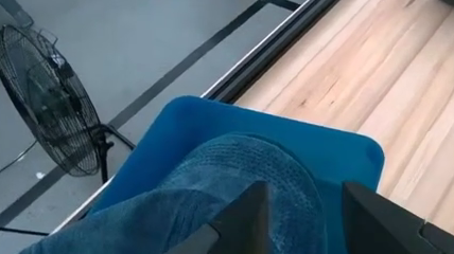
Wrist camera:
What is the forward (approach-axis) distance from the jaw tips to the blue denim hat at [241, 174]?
Approximately 125 millimeters.

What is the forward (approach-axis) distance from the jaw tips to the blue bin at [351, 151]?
Approximately 145 millimeters.

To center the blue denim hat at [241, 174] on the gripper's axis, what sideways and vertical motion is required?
You'd move 35 millimeters to the left and 52 millimeters down.

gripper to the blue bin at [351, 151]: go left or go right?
My answer: right.

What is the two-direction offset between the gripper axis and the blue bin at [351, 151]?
To center the blue bin at [351, 151] on the tool axis, the gripper moves 47 millimeters to the right and 43 millimeters down.

